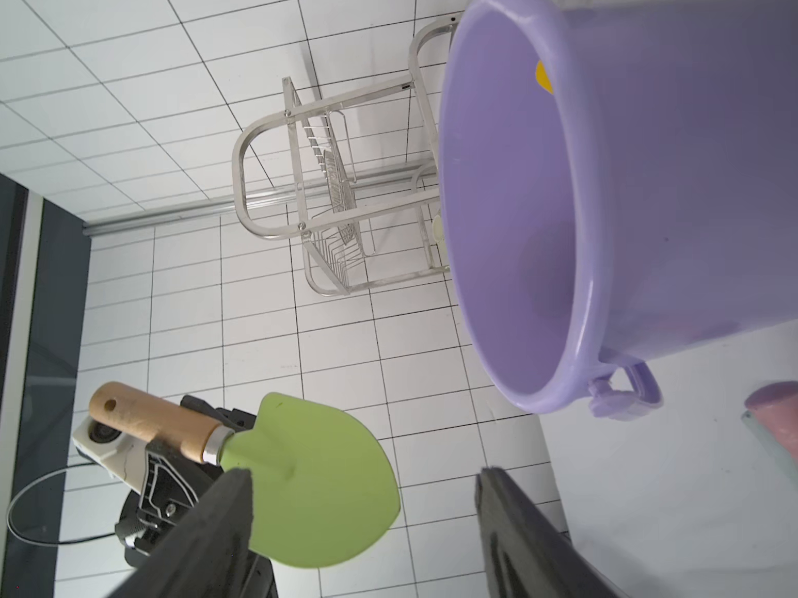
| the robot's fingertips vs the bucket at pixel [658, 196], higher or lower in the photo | lower |
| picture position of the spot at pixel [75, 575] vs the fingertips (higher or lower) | lower |
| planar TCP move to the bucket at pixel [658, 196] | right 0.097 metres / up 0.062 metres |
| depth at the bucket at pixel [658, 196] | 0.115 metres |
